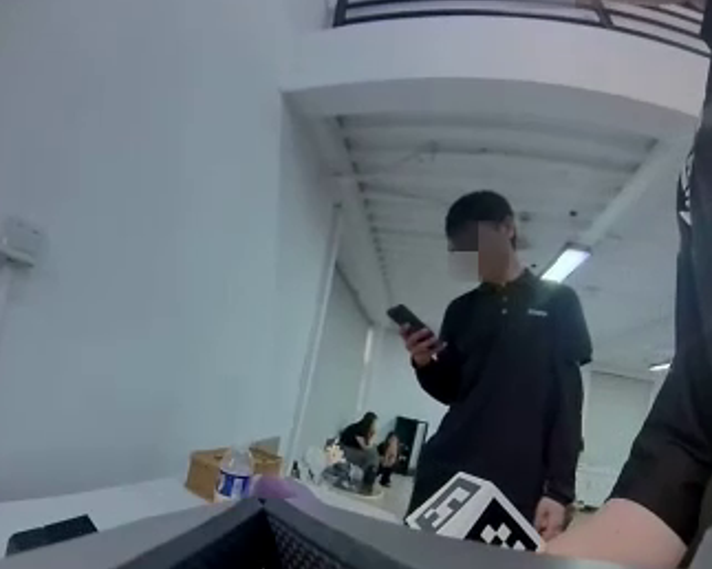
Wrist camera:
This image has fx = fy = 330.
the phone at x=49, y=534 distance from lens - 20.2 cm
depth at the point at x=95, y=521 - 36.6 cm
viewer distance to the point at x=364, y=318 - 497.0 cm
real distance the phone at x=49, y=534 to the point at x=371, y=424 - 420.5 cm
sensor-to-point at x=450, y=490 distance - 24.0 cm
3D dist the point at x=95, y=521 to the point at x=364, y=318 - 463.9 cm
